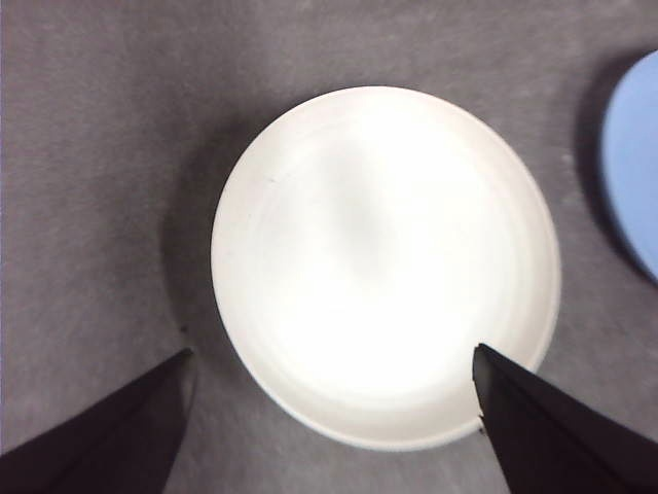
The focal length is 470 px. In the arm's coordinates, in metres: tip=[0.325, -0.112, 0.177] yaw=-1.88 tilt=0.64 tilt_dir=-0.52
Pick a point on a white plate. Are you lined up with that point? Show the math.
White plate: at (386, 262)
Going straight down, the gripper lands at: (298, 367)
Offset right in the image ≈ 0.053 m
Offset up in the image ≈ 0.062 m
Image right, in the arm's axes = (cos(yaw), sin(yaw)) = (cos(-1.88), sin(-1.88)) = (-0.304, -0.953)
Image up, in the arm's axes = (-sin(yaw), cos(yaw)) = (0.953, -0.304)
Move = offset right × image right + offset up × image up = 0.053 × (-0.304, -0.953) + 0.062 × (0.953, -0.304) = (0.043, -0.069) m
Target = tip + move = (0.325, -0.112) + (0.043, -0.069) = (0.368, -0.181) m
Length of the move = √(0.043² + (-0.069)²) = 0.081 m
Lined up (within 0.02 m)? 0.081 ≥ 0.02, so no
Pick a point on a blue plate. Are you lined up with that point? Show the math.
Blue plate: at (635, 165)
Going straight down, the gripper lands at: (298, 367)
Offset right in the image ≈ 0.233 m
Offset up in the image ≈ 0.136 m
Image right, in the arm's axes = (cos(yaw), sin(yaw)) = (cos(-1.88), sin(-1.88)) = (-0.304, -0.953)
Image up, in the arm's axes = (-sin(yaw), cos(yaw)) = (0.953, -0.304)
Move = offset right × image right + offset up × image up = 0.233 × (-0.304, -0.953) + 0.136 × (0.953, -0.304) = (0.059, -0.263) m
Target = tip + move = (0.325, -0.112) + (0.059, -0.263) = (0.384, -0.375) m
Length of the move = √(0.059² + (-0.263)²) = 0.270 m
Lined up (within 0.02 m)? 0.270 ≥ 0.02, so no
